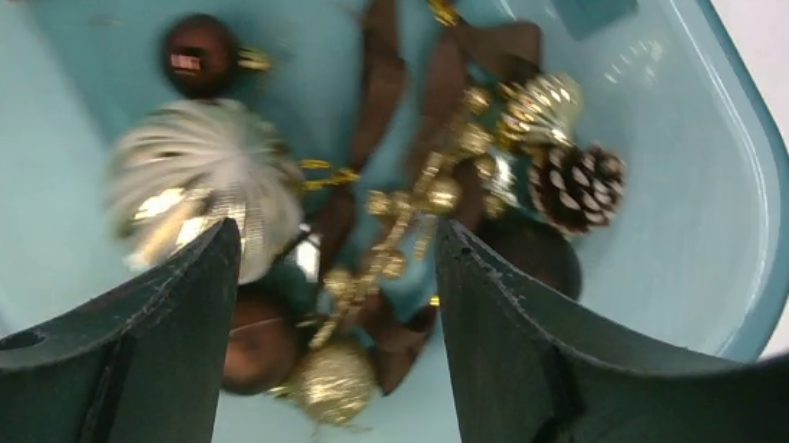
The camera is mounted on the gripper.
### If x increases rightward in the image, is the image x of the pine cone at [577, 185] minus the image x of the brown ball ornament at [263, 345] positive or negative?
positive

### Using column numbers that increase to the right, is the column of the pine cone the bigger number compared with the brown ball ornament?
yes

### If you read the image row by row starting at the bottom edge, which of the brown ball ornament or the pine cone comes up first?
the brown ball ornament

